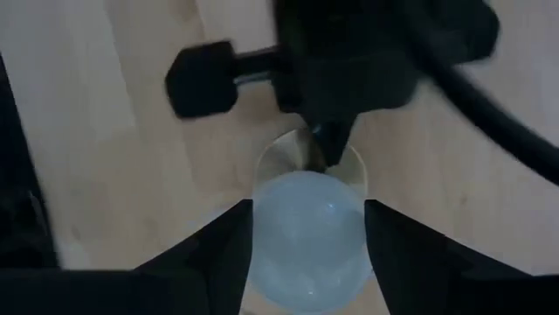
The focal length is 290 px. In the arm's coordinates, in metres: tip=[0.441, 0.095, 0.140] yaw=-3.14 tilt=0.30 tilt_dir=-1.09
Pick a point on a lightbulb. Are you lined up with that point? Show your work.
Lightbulb: pixel (305, 241)
Where the gripper would land: (309, 207)
Error right in the image: about -0.001 m
Error up in the image: about -0.013 m
Image right, in the arm's axes = (cos(yaw), sin(yaw)) = (cos(-3.14), sin(-3.14)) = (-1.000, -0.002)
Image up, in the arm's axes = (-sin(yaw), cos(yaw)) = (0.002, -1.000)
Move = error right * image right + error up * image up = -0.001 * (-1.000, -0.002) + (-0.013) * (0.002, -1.000) = (0.001, 0.013) m
New position = tip + move = (0.441, 0.095) + (0.001, 0.013) = (0.442, 0.108) m
Length of the move = sqrt(0.001^2 + 0.013^2) = 0.013 m
Lined up (within 0.02 m)? 0.013 < 0.02, so yes
